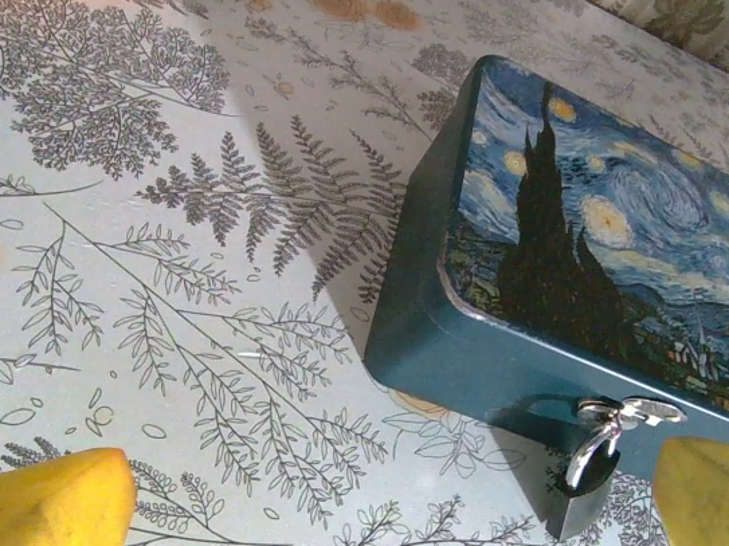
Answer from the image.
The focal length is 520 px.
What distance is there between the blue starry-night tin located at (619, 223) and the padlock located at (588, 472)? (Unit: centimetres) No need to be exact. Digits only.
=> 9
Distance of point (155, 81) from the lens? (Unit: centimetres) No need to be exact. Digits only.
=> 25
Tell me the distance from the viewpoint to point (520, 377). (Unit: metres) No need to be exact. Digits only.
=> 0.18
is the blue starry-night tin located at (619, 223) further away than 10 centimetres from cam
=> yes
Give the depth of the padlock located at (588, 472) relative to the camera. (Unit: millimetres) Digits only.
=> 189
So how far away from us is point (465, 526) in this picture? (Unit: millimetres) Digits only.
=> 193
